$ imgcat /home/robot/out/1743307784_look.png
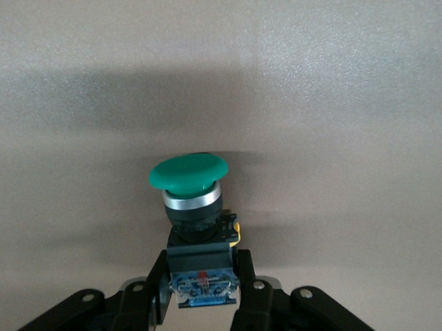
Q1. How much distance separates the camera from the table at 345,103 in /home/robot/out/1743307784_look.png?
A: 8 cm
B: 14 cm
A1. B: 14 cm

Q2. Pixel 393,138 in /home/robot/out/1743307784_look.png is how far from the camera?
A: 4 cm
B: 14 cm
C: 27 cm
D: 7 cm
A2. B: 14 cm

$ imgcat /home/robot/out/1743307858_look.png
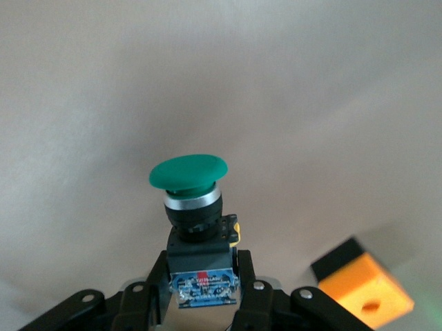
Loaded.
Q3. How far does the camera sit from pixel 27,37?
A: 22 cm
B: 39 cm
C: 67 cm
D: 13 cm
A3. A: 22 cm

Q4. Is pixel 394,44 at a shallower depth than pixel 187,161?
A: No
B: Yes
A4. A: No

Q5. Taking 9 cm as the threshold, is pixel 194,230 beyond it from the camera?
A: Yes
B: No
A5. A: Yes

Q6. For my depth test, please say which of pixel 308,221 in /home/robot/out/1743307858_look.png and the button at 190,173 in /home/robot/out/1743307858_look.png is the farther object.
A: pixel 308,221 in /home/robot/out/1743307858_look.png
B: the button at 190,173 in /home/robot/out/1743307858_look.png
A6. A: pixel 308,221 in /home/robot/out/1743307858_look.png

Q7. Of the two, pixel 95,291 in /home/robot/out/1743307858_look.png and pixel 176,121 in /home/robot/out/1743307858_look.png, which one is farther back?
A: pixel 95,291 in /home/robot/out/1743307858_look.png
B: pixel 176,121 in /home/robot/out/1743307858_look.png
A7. B: pixel 176,121 in /home/robot/out/1743307858_look.png

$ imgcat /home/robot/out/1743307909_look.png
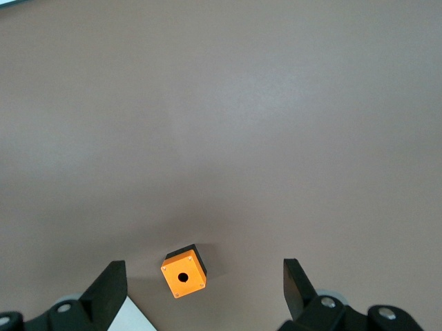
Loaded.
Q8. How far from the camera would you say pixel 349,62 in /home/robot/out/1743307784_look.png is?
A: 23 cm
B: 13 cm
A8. B: 13 cm

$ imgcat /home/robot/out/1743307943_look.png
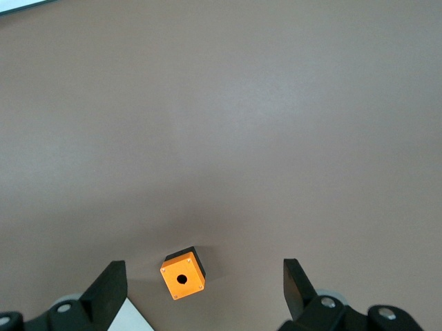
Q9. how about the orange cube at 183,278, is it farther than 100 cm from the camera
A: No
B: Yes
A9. A: No

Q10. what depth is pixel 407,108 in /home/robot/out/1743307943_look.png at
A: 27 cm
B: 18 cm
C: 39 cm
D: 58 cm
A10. D: 58 cm

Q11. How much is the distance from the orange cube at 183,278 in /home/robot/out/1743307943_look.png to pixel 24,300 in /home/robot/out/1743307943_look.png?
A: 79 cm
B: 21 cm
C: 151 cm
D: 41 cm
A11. D: 41 cm

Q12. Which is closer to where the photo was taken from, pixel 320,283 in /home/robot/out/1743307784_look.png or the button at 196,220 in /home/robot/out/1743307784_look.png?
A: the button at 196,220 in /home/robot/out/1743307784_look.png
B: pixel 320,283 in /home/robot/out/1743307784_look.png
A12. A: the button at 196,220 in /home/robot/out/1743307784_look.png

